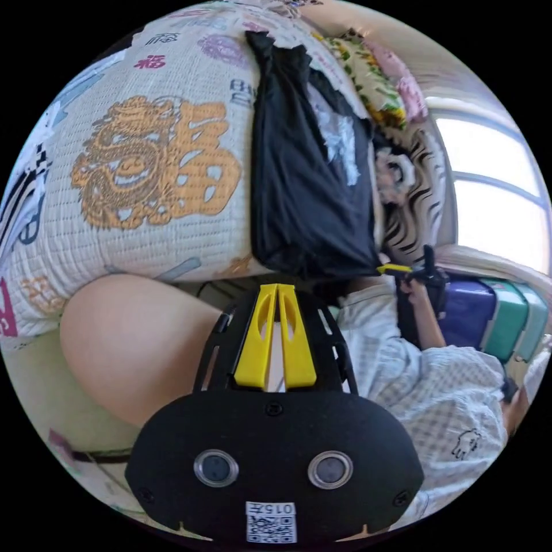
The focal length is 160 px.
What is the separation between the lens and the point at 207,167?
14.2 cm

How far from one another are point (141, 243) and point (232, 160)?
141mm

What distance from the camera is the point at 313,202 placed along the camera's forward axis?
0.274 meters

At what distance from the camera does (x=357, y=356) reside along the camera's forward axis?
0.877ft

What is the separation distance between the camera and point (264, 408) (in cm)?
4.5

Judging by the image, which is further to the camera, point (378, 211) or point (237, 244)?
point (378, 211)

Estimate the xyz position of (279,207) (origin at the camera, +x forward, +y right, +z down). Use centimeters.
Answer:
(22.1, 0.3, -10.8)

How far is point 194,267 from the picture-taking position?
0.582 feet

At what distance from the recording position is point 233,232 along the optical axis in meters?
0.187

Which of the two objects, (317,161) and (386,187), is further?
(386,187)

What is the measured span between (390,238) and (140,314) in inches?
35.18

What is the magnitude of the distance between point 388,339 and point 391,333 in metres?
0.035

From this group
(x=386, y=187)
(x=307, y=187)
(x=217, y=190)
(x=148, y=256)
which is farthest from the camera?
(x=386, y=187)

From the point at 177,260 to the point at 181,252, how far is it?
0.011m

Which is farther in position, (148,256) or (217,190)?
(217,190)

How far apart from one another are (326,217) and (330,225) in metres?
0.022

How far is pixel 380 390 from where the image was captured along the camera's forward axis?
0.682 ft

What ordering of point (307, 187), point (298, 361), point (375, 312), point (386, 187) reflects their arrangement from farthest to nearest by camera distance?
point (386, 187) > point (375, 312) > point (307, 187) > point (298, 361)

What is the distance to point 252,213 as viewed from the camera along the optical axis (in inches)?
7.68

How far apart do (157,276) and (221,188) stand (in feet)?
0.410

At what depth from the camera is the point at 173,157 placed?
115mm

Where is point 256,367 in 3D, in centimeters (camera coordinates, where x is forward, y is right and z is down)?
(6.5, -1.0, 3.8)

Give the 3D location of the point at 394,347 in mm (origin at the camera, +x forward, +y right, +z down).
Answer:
(282, 254, 142)
